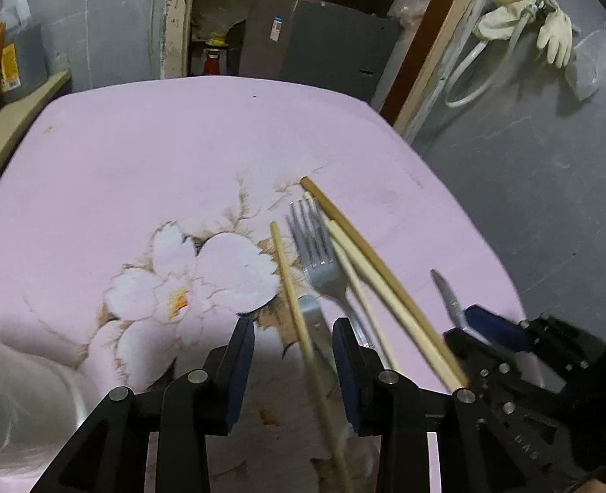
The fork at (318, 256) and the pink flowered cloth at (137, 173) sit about 0.146 m from each other.
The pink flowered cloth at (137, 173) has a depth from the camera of 0.166 m.
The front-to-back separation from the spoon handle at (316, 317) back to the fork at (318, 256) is 0.024 m.
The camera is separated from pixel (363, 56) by 0.872 m.
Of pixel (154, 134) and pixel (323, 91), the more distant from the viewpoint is pixel (323, 91).
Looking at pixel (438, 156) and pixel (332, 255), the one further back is pixel (438, 156).
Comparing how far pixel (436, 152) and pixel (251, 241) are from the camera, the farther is pixel (436, 152).
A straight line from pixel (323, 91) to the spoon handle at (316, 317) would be 0.323 m long.
